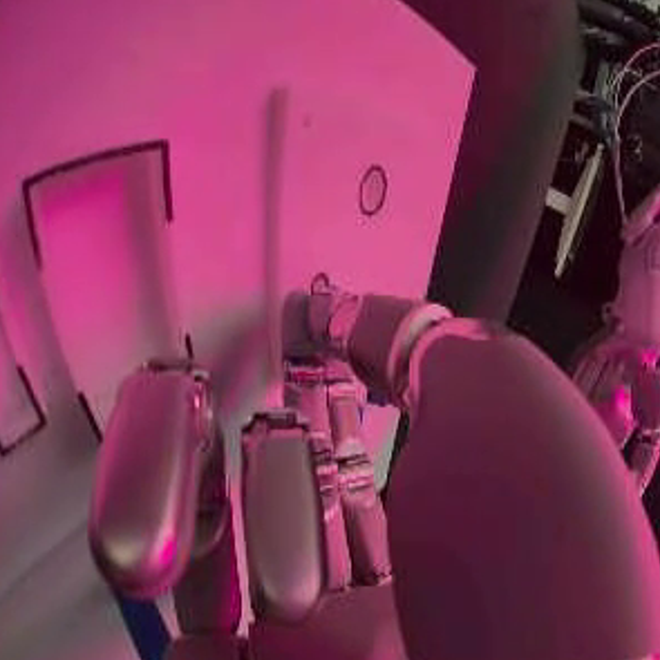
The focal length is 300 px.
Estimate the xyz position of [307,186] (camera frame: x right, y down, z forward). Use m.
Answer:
(-0.011, -0.051, 0.131)

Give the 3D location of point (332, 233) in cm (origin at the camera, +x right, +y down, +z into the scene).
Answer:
(0.0, -3.8, 15.0)

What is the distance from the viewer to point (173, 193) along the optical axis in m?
0.09

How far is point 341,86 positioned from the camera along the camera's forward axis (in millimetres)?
121

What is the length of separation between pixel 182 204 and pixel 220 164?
1.7 cm

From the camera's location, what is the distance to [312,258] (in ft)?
0.48

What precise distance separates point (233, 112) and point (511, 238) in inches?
16.32

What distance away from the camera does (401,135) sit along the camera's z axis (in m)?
0.16

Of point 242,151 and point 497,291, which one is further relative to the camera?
point 497,291

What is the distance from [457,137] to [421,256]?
78mm

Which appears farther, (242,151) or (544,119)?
(544,119)

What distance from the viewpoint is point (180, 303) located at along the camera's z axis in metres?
0.11

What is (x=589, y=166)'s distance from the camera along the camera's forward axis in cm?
96.1

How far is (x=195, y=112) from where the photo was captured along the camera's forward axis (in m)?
0.09

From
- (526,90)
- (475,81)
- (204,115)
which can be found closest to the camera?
(204,115)

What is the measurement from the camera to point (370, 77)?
128 millimetres

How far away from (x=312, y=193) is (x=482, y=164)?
19.1 centimetres

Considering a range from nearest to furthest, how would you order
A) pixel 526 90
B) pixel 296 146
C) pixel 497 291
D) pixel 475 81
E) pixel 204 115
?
pixel 204 115 < pixel 296 146 < pixel 475 81 < pixel 526 90 < pixel 497 291

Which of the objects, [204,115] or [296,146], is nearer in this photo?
[204,115]

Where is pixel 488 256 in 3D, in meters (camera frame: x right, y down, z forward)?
(0.192, -0.081, 0.337)

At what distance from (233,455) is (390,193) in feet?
0.47

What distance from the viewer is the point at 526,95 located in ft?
0.83

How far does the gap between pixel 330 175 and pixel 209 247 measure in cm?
6.0
